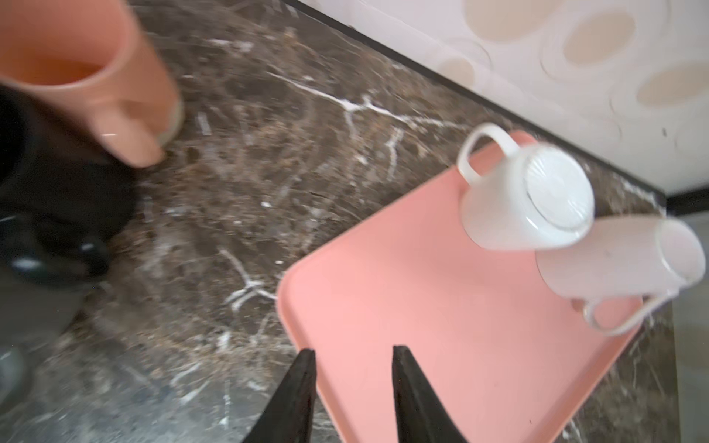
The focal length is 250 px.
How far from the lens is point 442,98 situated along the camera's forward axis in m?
0.336

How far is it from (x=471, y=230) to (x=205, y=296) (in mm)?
278

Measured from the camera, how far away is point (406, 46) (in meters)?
0.358

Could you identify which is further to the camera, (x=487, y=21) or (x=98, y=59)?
(x=487, y=21)

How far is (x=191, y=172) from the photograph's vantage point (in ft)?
0.805

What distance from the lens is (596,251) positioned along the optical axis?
24.3 cm

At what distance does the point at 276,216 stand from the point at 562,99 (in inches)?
16.37

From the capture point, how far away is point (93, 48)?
202mm

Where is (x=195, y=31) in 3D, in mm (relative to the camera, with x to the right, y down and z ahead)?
(-180, -200, 282)

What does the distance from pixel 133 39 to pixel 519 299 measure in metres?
0.412

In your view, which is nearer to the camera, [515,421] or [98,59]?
[98,59]

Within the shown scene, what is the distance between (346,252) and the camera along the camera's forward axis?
10.03 inches

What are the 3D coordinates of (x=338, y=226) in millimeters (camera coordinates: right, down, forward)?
(-17, 7, 264)

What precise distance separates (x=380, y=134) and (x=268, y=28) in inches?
7.25

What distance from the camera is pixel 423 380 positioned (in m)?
0.075

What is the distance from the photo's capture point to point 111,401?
0.193 meters

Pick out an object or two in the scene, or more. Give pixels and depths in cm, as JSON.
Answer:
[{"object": "white mug", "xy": [525, 200], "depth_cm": 21.1}, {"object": "pale pink mug", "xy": [613, 261], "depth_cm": 23.1}]
